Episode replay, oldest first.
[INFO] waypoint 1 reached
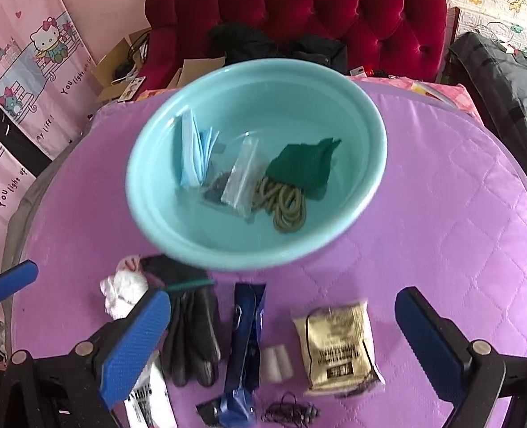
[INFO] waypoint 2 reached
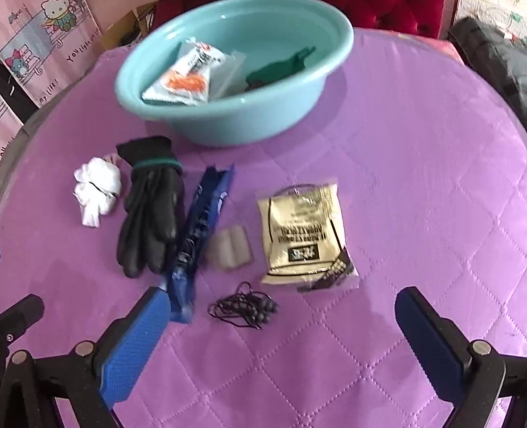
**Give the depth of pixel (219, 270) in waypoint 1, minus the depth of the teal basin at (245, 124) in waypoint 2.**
-4.1 centimetres

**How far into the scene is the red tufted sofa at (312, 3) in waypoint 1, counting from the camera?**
80.8 centimetres

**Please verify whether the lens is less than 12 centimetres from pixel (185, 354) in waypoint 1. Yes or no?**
no

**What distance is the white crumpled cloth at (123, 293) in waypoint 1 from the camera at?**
26.7 centimetres

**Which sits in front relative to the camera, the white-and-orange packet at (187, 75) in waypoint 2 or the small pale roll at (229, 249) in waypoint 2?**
the small pale roll

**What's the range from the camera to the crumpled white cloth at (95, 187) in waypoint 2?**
26.6 centimetres

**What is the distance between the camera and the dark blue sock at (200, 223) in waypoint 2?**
24.0 centimetres

